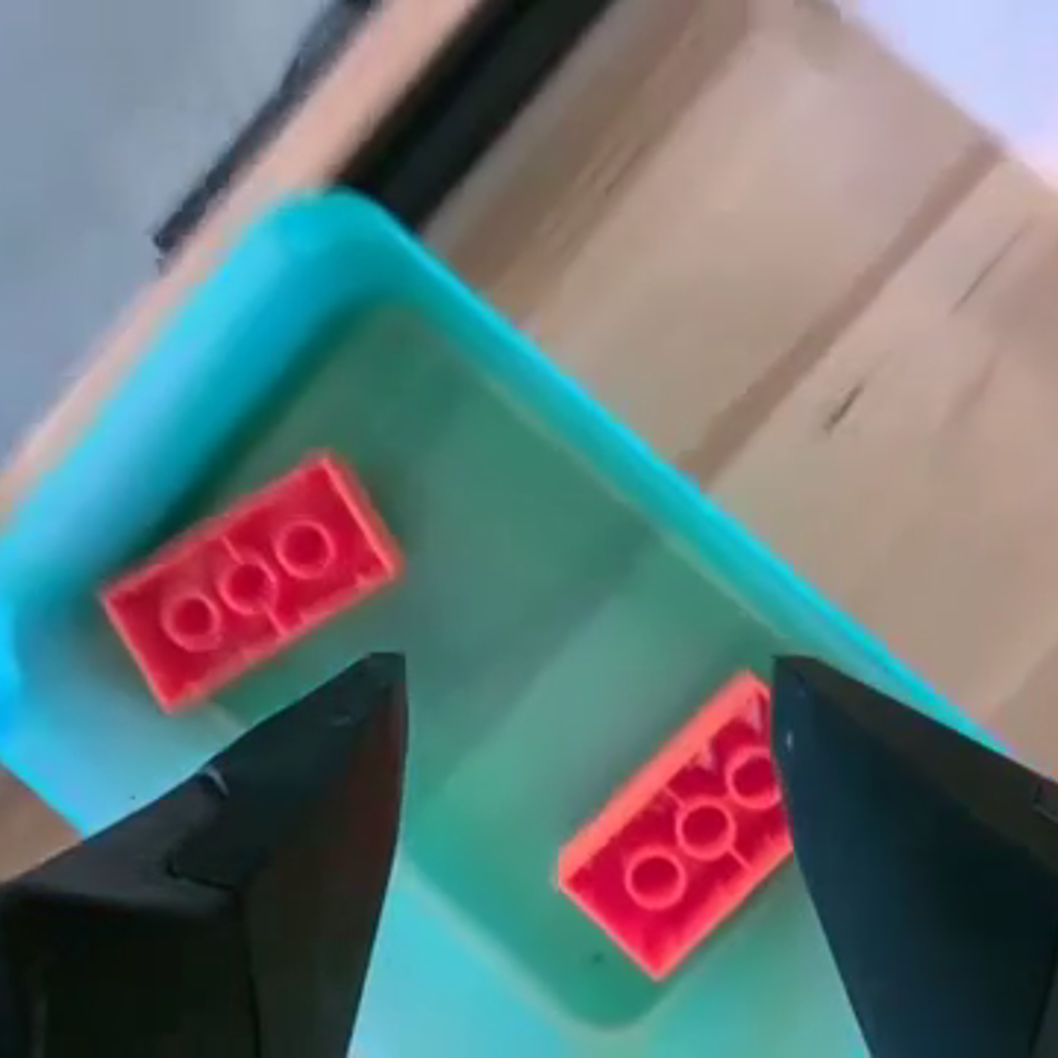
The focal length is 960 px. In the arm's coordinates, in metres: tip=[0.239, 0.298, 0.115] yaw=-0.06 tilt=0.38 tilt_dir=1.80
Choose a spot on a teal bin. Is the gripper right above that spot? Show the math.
Teal bin: pixel (586, 601)
Where the gripper would land: (621, 621)
Offset right in the image ~ -0.008 m
Offset up in the image ~ 0.006 m
Image right, in the arm's axes = (cos(yaw), sin(yaw)) = (cos(-0.06), sin(-0.06)) = (0.998, -0.060)
Image up, in the arm's axes = (-sin(yaw), cos(yaw)) = (0.060, 0.998)
Move = offset right * image right + offset up * image up = -0.008 * (0.998, -0.060) + 0.006 * (0.060, 0.998) = (-0.008, 0.006) m
Target = tip + move = (0.239, 0.298) + (-0.008, 0.006) = (0.231, 0.304) m
Length of the move = sqrt((-0.008)**2 + 0.006**2) = 0.010 m
Lined up (within 0.02 m)? 0.010 < 0.02, so yes
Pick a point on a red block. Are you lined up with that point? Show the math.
Red block: pixel (292, 556)
Where the gripper would land: (621, 621)
Offset right in the image ~ -0.076 m
Offset up in the image ~ 0.016 m
Image right, in the arm's axes = (cos(yaw), sin(yaw)) = (cos(-0.06), sin(-0.06)) = (0.998, -0.060)
Image up, in the arm's axes = (-sin(yaw), cos(yaw)) = (0.060, 0.998)
Move = offset right * image right + offset up * image up = -0.076 * (0.998, -0.060) + 0.016 * (0.060, 0.998) = (-0.075, 0.021) m
Target = tip + move = (0.239, 0.298) + (-0.075, 0.021) = (0.164, 0.319) m
Length of the move = sqrt((-0.075)**2 + 0.021**2) = 0.078 m
Lined up (within 0.02 m)? 0.078 >= 0.02, so no
